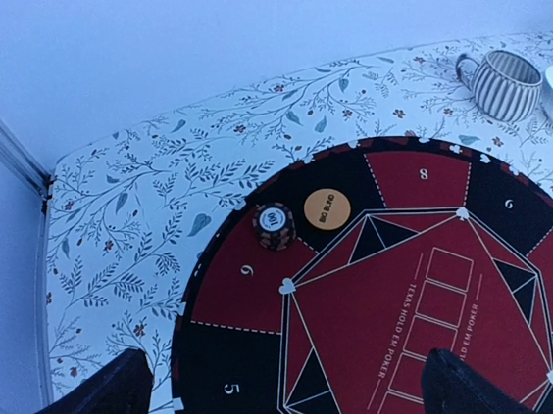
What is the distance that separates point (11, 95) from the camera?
0.340 meters

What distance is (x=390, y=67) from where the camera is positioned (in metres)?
0.465

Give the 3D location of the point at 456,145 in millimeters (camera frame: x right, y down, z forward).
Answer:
(224, -77, 371)

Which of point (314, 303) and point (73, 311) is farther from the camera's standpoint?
point (73, 311)

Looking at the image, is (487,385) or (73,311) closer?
(487,385)

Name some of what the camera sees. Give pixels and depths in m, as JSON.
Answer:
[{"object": "orange chip", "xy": [326, 208], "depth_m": 0.344}]

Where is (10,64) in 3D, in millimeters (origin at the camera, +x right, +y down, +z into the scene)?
(-343, -181, 307)

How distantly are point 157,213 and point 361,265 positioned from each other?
234mm

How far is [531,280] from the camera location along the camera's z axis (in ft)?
0.896

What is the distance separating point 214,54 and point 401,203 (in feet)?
1.006

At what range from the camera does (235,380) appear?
0.270 metres

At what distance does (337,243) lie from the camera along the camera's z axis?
1.072 feet

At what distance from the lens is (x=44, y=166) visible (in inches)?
17.83

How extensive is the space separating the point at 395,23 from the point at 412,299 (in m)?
0.410

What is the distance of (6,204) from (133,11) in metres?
0.319

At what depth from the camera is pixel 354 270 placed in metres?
0.310

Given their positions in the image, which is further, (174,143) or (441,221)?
(174,143)

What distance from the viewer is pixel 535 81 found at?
337mm
